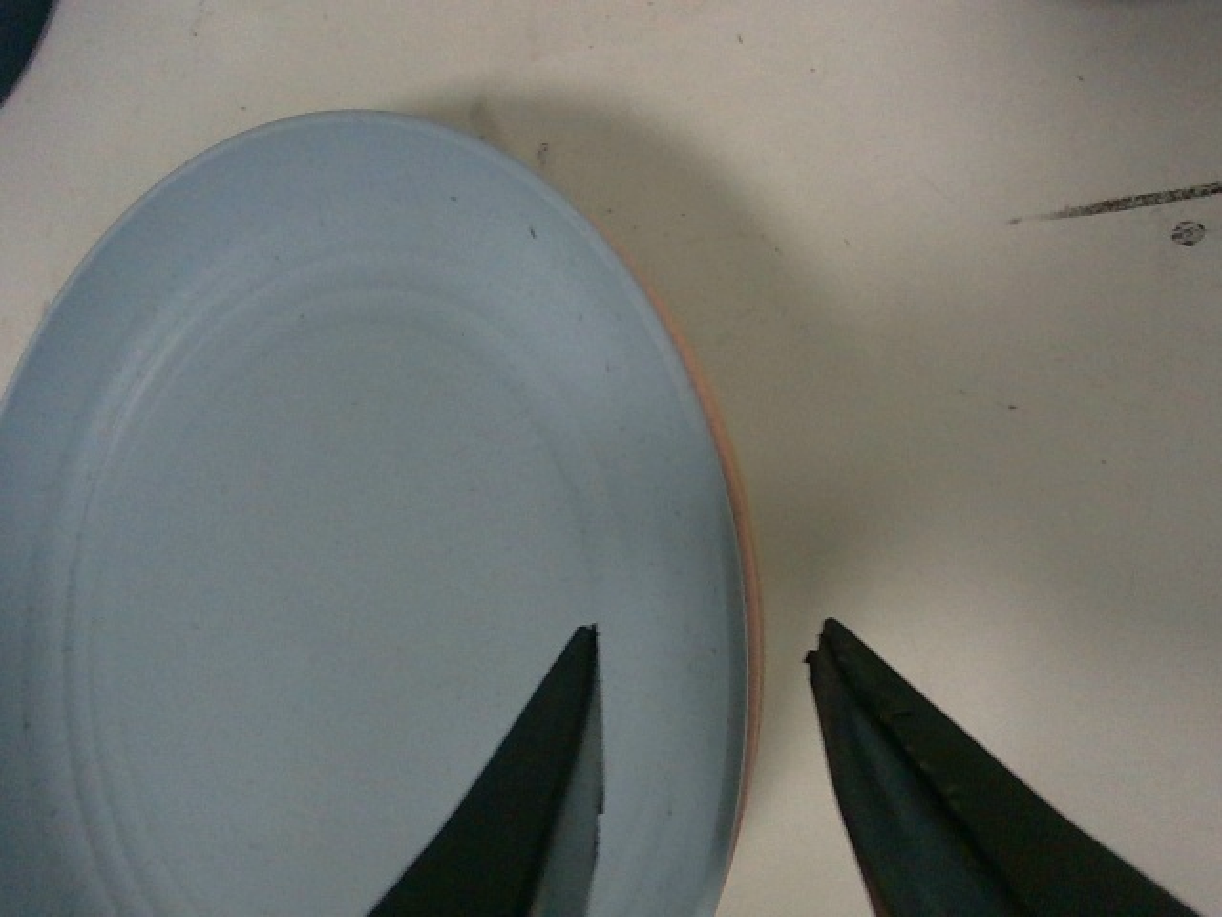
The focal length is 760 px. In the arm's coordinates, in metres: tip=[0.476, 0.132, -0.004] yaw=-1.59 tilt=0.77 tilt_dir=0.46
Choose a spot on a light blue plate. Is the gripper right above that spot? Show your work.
Light blue plate: at (354, 430)
Spot straight below the gripper: (769, 617)
Error right in the picture ~ -0.101 m
Error up in the picture ~ 0.043 m
Picture right, in the arm's axes = (cos(yaw), sin(yaw)) = (cos(-1.59), sin(-1.59)) = (-0.019, -1.000)
Picture up, in the arm's axes = (-sin(yaw), cos(yaw)) = (1.000, -0.019)
Move = error right * picture right + error up * picture up = -0.101 * (-0.019, -1.000) + 0.043 * (1.000, -0.019) = (0.045, 0.100) m
Goal = tip + move = (0.476, 0.132) + (0.045, 0.100) = (0.521, 0.232) m
Length of the move = sqrt(0.045**2 + 0.100**2) = 0.110 m
Lined up (within 0.02 m)? 0.110 >= 0.02, so no
